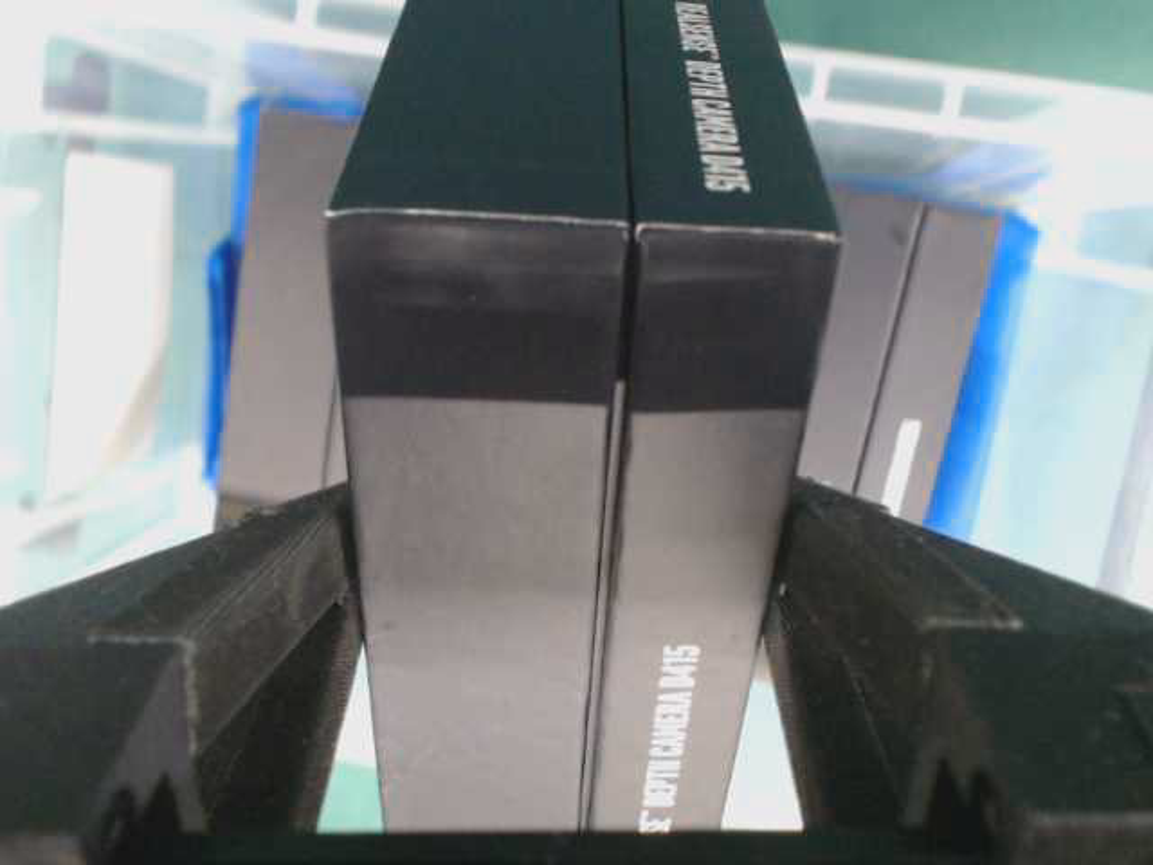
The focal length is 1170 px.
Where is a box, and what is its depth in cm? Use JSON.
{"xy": [478, 217], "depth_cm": 10.3}
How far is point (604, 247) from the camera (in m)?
0.104
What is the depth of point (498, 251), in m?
0.105
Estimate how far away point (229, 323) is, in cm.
40.9
